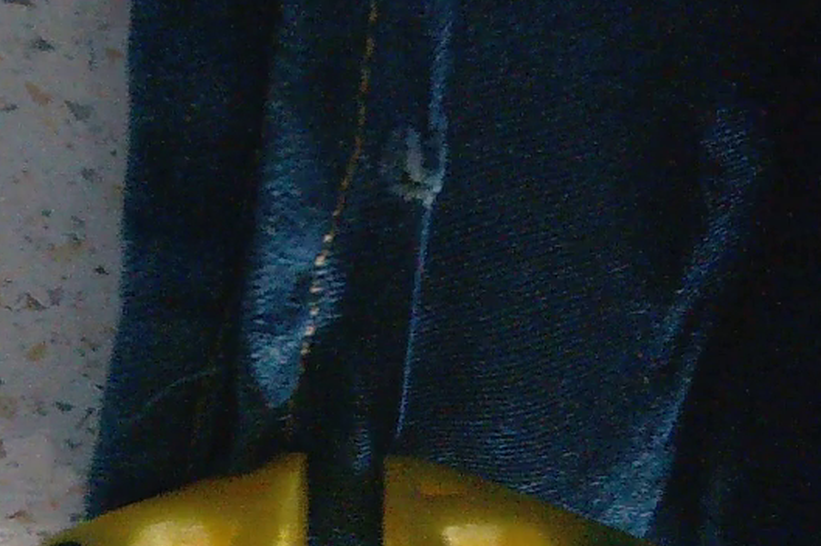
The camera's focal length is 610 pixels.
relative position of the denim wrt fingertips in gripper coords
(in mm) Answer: Right 19 millimetres / up 41 millimetres / forward 14 millimetres.
